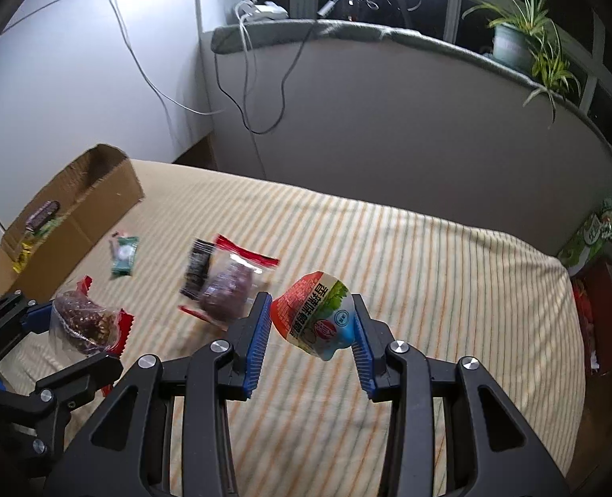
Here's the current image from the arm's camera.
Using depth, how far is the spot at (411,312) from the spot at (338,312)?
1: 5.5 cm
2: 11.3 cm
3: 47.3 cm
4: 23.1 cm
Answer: 2
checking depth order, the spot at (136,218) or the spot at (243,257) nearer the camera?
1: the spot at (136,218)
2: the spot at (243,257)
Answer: 2
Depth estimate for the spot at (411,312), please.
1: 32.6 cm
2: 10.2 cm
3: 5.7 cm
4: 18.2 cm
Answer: 4
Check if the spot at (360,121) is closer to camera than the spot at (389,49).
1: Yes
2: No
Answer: 2
